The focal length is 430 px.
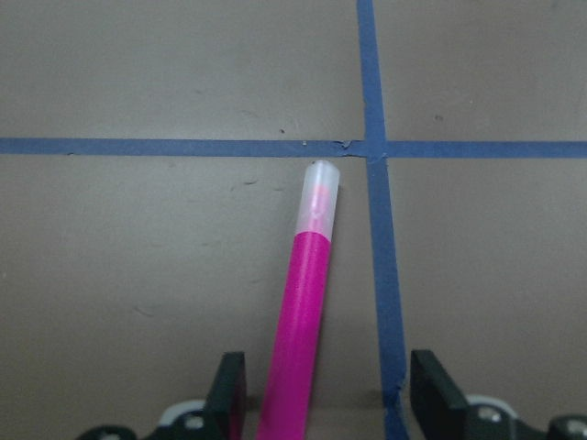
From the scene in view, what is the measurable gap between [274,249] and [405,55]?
136 millimetres

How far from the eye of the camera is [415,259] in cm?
18.0

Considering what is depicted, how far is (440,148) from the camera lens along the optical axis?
20.7 cm

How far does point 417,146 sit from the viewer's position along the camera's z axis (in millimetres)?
207

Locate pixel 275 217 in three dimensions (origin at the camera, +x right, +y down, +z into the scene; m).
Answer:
(-0.009, -0.001, 0.192)

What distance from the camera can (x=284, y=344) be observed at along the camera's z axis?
0.505ft

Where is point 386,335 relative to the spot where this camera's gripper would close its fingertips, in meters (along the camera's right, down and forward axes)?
(0.024, -0.012, 0.006)

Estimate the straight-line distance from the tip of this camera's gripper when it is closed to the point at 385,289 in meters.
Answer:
0.041

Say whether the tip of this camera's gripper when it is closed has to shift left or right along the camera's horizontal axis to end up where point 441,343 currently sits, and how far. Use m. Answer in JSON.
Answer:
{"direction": "right", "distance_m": 0.045}

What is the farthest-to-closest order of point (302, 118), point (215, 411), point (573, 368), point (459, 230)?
point (302, 118) → point (459, 230) → point (573, 368) → point (215, 411)

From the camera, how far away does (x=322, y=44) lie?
0.243 meters

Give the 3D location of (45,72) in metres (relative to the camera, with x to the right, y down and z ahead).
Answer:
(-0.139, -0.082, 0.237)

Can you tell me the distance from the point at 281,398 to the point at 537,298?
0.110 meters

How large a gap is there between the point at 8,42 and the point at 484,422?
0.994 feet

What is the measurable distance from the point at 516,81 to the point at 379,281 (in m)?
0.139

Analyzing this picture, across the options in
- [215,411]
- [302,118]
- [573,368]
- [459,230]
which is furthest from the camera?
[302,118]

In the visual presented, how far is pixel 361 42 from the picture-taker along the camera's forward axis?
242 mm

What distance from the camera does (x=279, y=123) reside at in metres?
0.216

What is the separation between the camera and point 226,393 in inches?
4.91

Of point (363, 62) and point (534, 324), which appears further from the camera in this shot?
point (363, 62)

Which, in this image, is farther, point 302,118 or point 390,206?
point 302,118

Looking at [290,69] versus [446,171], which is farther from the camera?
[290,69]

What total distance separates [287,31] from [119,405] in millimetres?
209

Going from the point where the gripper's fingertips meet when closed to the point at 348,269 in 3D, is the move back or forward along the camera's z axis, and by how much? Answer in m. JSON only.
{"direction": "forward", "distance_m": 0.019}

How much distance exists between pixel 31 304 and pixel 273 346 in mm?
103

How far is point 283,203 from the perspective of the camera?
19.5cm

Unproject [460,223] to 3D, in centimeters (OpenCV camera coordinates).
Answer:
(7.3, 0.1, 18.8)
